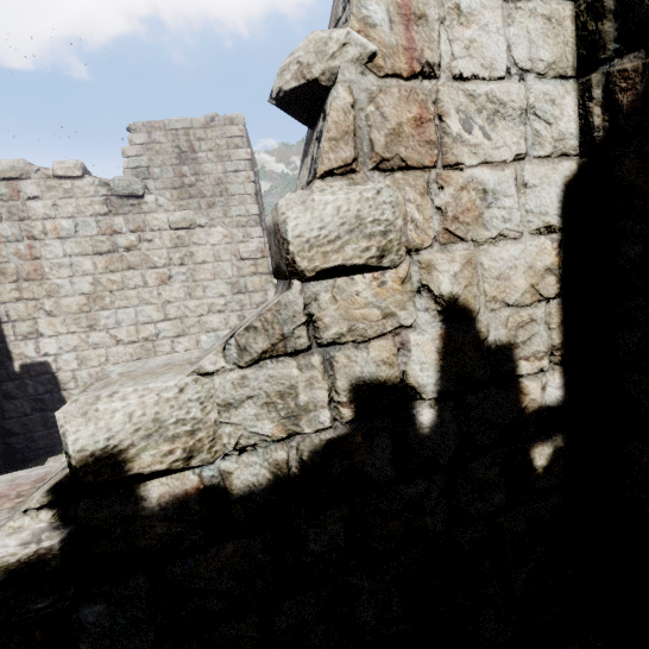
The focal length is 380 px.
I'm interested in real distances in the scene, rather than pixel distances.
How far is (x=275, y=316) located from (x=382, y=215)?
0.82 metres

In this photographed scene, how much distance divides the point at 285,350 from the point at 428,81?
174 cm

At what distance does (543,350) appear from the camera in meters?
2.57

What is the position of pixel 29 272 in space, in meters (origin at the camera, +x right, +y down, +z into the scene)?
(-7.23, -1.25, 9.81)

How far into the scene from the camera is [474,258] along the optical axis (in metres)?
2.37

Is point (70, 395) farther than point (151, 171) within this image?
No

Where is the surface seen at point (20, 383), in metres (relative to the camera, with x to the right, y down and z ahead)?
(-7.58, 1.49, 9.94)

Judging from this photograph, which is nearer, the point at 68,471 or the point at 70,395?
the point at 68,471

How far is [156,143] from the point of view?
581 inches

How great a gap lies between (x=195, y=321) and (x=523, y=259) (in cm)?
965

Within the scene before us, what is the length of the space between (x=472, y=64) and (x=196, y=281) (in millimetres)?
9534

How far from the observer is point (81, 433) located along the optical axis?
1.85 meters

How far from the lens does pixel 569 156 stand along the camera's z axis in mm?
2488

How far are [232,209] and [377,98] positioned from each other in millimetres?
13994

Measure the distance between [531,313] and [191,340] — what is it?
31.9 feet

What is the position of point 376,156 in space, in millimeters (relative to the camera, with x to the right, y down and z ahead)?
(297, -942, 2148)

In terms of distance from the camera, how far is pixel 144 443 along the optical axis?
6.28ft

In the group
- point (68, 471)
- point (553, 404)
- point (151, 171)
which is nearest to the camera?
point (68, 471)

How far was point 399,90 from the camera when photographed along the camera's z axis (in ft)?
7.06

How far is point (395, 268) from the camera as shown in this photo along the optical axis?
2.22 m

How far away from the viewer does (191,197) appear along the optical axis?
1507 cm

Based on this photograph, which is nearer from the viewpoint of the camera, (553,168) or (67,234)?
(553,168)

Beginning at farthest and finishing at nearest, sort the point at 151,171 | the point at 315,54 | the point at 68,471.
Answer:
the point at 151,171, the point at 315,54, the point at 68,471
